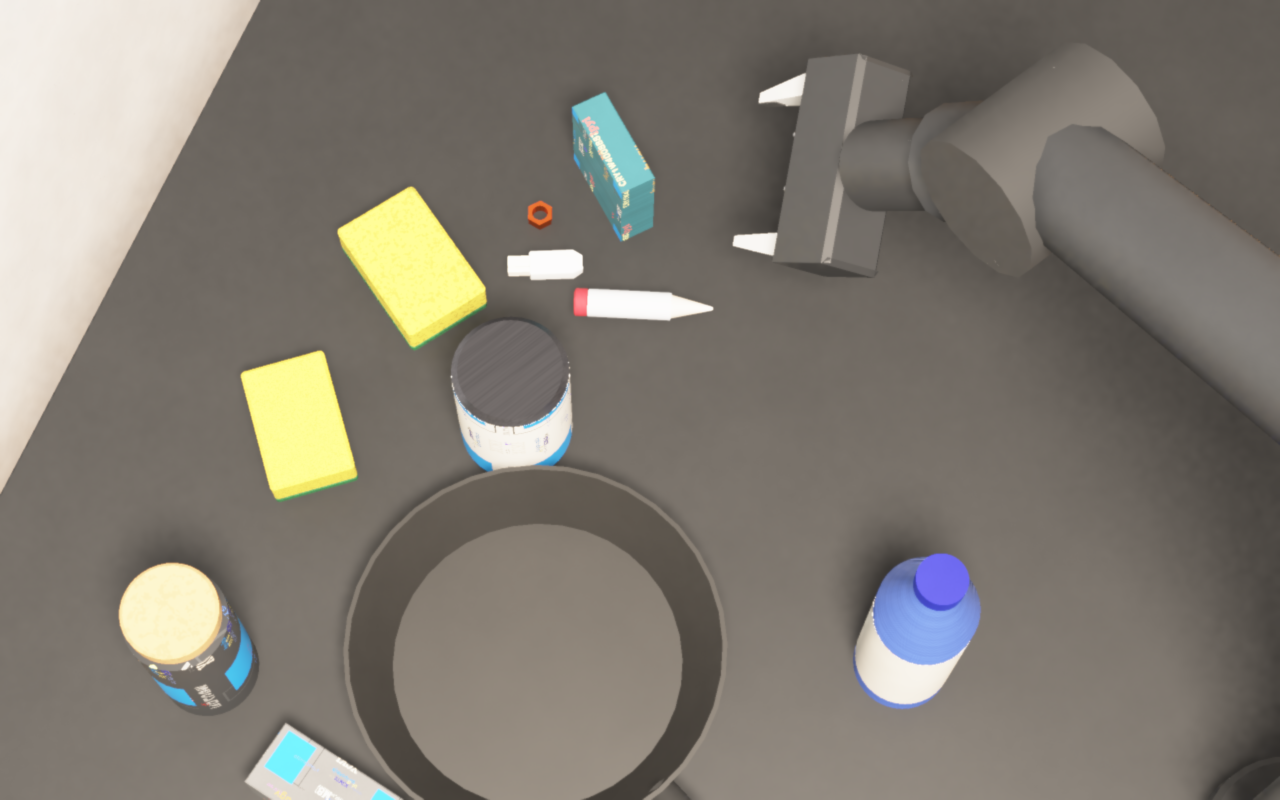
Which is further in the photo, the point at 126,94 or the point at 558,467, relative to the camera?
the point at 126,94

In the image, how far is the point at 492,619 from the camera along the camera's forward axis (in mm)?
1433

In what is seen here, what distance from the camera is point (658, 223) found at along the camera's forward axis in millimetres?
1537

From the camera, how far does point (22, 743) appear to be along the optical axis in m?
1.41

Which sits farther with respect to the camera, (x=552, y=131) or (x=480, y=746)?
(x=552, y=131)

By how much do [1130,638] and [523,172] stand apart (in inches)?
20.49

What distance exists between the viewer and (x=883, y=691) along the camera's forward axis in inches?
54.78

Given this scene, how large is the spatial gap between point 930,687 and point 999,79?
0.46 meters

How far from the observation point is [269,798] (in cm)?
136.0

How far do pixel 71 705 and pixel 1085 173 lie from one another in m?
0.72

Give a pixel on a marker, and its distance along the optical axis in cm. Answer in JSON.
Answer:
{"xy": [633, 304], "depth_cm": 149.6}

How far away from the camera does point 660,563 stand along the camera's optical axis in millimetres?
1433

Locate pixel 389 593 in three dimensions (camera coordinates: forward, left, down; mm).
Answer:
(1419, 160, 124)

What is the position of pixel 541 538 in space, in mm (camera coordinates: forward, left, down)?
(1452, 65, 91)

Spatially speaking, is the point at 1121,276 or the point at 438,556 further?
the point at 438,556

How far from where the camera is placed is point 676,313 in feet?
4.92

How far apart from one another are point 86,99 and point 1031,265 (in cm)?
84.3

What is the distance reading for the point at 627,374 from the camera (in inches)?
58.95

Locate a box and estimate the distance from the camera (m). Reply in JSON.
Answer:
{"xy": [613, 166], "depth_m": 1.465}
